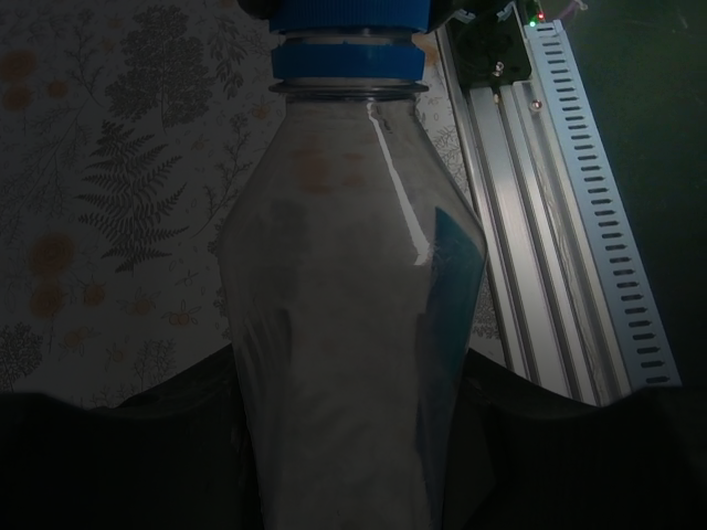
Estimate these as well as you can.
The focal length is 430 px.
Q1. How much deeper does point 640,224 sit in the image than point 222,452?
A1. The distance from the camera to point 640,224 minus the distance to point 222,452 comes out to 11.9 inches.

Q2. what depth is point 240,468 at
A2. From the lens, point 240,468 is about 3.3 inches away.

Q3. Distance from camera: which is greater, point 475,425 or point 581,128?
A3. Seen from the camera, of point 475,425 and point 581,128 the further one is point 581,128.

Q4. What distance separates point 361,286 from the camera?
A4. From the lens, point 361,286 is about 2.9 inches away.

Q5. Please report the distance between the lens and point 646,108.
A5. Looking through the camera, point 646,108 is about 16.3 inches away.

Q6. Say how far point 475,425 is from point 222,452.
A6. Taking depth into account, point 475,425 and point 222,452 are 1.7 inches apart.

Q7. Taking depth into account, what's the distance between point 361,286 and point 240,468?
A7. The estimated distance from point 240,468 to point 361,286 is 1.7 inches.

